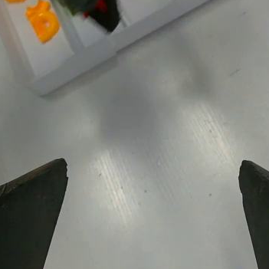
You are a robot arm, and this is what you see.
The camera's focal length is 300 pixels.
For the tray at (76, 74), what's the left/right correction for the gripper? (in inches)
Left 4.6 inches

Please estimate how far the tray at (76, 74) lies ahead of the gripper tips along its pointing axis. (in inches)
Around 9.7 inches

